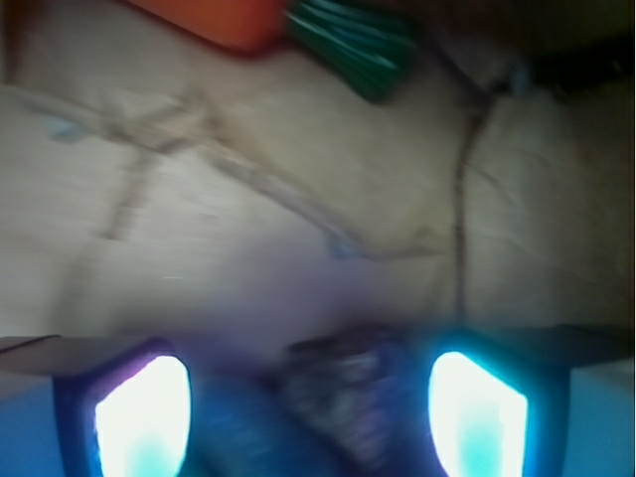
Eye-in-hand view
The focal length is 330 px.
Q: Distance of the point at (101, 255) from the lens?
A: Around 0.082 m.
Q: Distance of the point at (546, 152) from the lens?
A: Around 0.096 m.
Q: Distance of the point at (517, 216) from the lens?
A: Around 0.096 m.
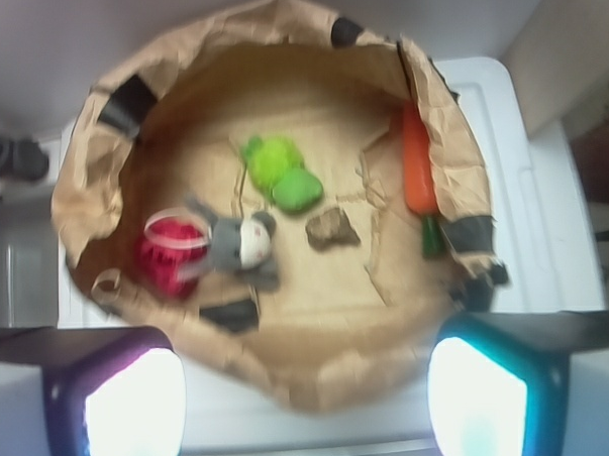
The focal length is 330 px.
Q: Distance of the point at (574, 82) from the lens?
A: Around 0.201 m.
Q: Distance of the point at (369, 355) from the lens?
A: Around 0.154 m.
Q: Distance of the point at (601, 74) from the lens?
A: Around 0.176 m.
